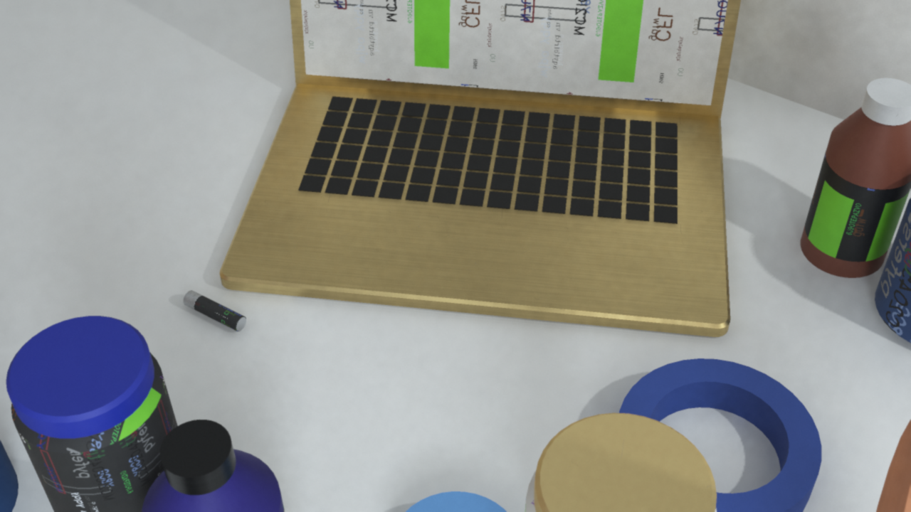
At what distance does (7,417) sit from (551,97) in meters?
0.446

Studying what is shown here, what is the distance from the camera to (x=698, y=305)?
707 millimetres

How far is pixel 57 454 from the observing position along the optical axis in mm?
491

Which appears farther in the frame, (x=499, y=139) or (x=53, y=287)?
(x=499, y=139)

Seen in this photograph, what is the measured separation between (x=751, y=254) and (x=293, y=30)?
378 millimetres

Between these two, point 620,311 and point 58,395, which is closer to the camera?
point 58,395

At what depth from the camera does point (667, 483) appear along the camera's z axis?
17.90 inches

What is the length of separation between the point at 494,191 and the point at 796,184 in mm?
220

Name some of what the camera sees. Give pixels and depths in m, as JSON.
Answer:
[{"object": "jar", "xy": [91, 413], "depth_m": 0.480}, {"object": "battery", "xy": [214, 311], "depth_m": 0.709}]

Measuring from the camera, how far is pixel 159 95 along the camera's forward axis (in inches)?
35.06

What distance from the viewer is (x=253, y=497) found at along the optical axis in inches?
19.30

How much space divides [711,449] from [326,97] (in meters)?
0.407

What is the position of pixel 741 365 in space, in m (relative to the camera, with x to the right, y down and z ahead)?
(0.167, 0.064, 0.655)

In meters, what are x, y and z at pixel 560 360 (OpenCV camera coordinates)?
(0.065, 0.064, 0.691)

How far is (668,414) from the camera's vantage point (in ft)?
2.162

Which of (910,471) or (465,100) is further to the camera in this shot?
(465,100)

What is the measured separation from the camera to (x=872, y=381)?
2.222ft

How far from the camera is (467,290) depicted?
71.8 centimetres
